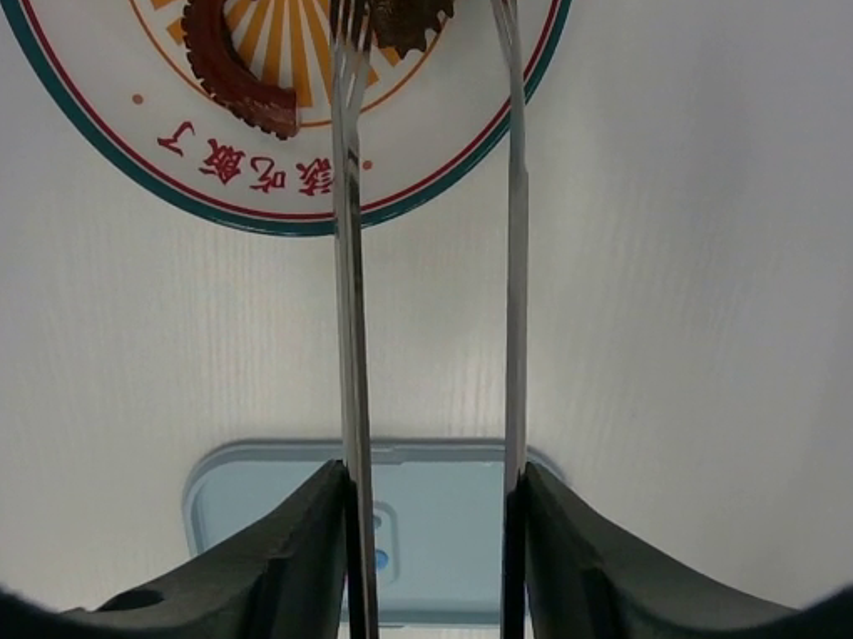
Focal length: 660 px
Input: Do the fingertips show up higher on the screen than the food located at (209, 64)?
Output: No
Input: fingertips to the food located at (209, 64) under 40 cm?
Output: Yes
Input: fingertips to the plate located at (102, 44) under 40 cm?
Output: Yes
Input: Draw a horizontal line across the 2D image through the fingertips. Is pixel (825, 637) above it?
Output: No
